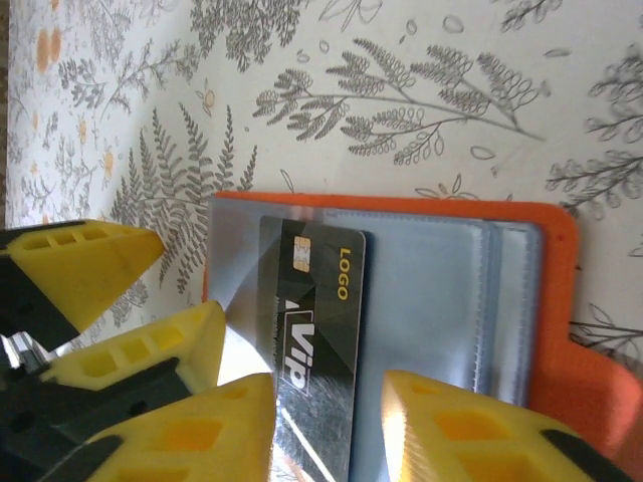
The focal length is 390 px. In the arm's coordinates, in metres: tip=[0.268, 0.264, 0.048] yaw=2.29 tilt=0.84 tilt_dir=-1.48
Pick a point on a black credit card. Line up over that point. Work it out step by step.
Black credit card: pixel (317, 271)
Spot straight below the gripper: (389, 364)
Error right in the picture ≈ -0.025 m
Error up in the picture ≈ 0.026 m
Picture right, in the arm's axes = (cos(yaw), sin(yaw)) = (cos(2.29), sin(2.29)) = (-0.659, 0.752)
Picture up, in the arm's axes = (-sin(yaw), cos(yaw)) = (-0.752, -0.659)
Move = error right * picture right + error up * picture up = -0.025 * (-0.659, 0.752) + 0.026 * (-0.752, -0.659) = (-0.003, -0.036) m
Target = tip + move = (0.268, 0.264) + (-0.003, -0.036) = (0.265, 0.228) m
Length of the move = sqrt((-0.003)^2 + (-0.036)^2) = 0.036 m
Lined up before moving (within 0.02 m)? 0.036 >= 0.02, so no
